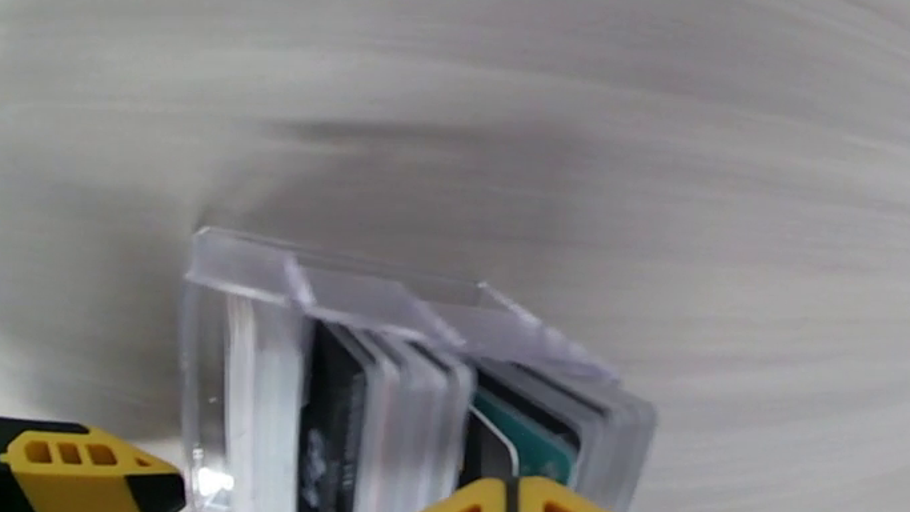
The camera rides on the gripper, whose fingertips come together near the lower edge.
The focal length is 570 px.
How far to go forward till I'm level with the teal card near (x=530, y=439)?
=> 1.2 centimetres.
